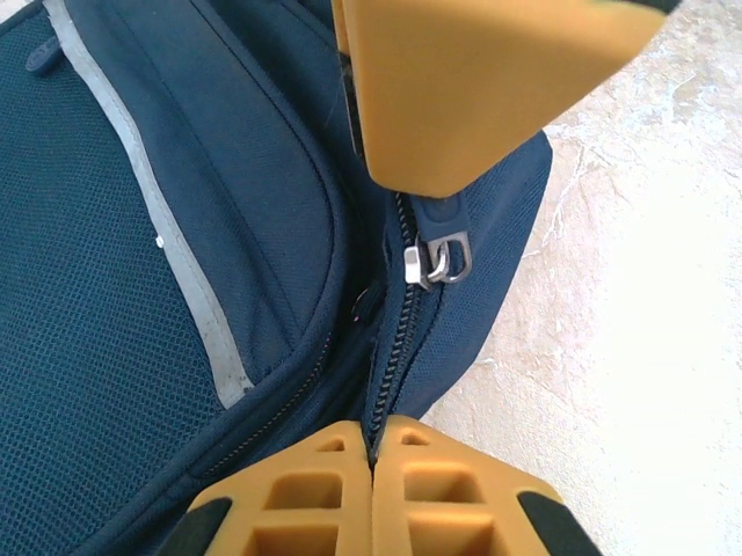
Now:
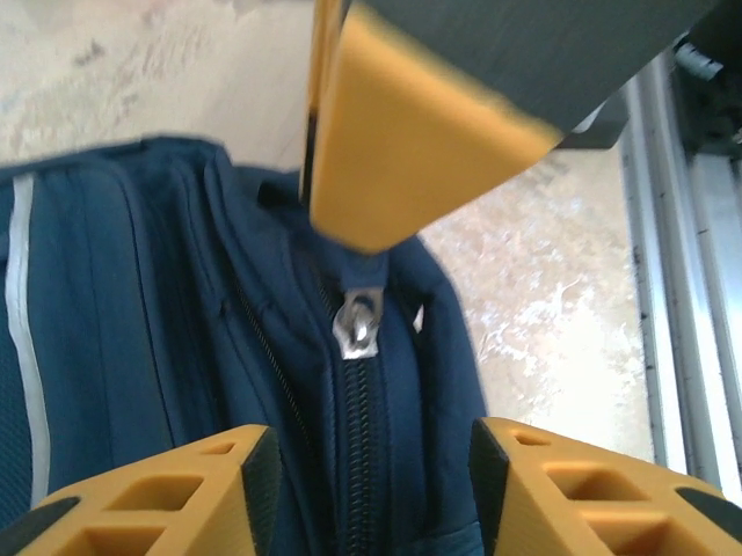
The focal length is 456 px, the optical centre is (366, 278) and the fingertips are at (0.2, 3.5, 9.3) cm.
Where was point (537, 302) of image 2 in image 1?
[643, 107]
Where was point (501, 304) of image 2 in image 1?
[598, 113]
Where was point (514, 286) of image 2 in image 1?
[613, 92]
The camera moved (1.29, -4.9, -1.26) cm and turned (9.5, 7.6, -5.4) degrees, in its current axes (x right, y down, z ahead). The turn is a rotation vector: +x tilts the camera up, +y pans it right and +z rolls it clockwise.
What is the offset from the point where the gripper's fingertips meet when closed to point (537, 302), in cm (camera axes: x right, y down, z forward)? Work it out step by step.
Match in image 1: (643, 107)
Lens distortion: small
Without the rotation = (643, 107) rotated by (-9.5, -7.6, 5.4) degrees = (567, 218)
Disparity in y = 218 - 302 = -84 px
Pixels from centre = 218 - 278 = -60 px
Depth = (focal length * move down - pixels from centre * move ahead) / disparity = (456 * (-4.9) - (-60) * (-1.26)) / (-84) = (-2234.4 - 75.6) / (-84) = -2310 / (-84) = 27.5 cm
Right of the camera = (x - centre x) * depth / focal length = (537 - 366) * 27.5 / 456 = 10.3 cm
Down from the camera = (y - centre y) * depth / focal length = (302 - 278) * 27.5 / 456 = 1.4 cm
From the fingertips = (right, down, depth) - fingertips = (10.3, 1.4, 27.5) - (0.2, 3.5, 9.3) = (10.1, -2.1, 18.2) cm
Between the fingers? no
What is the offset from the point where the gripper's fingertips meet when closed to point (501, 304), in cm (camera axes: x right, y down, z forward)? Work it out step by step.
Match in image 1: (598, 113)
Lens distortion: small
Without the rotation = (598, 113) rotated by (-9.5, -7.6, 5.4) degrees = (528, 218)
Disparity in y = 218 - 304 = -86 px
Pixels from centre = 218 - 278 = -60 px
Depth = (focal length * move down - pixels from centre * move ahead) / disparity = (456 * (-4.9) - (-60) * (-1.26)) / (-86) = (-2234.4 - 75.6) / (-86) = -2310 / (-86) = 26.9 cm
Right of the camera = (x - centre x) * depth / focal length = (501 - 366) * 26.9 / 456 = 8.0 cm
Down from the camera = (y - centre y) * depth / focal length = (304 - 278) * 26.9 / 456 = 1.5 cm
From the fingertips = (right, down, depth) - fingertips = (8.0, 1.5, 26.9) - (0.2, 3.5, 9.3) = (7.8, -2.0, 17.6) cm
Between the fingers? no
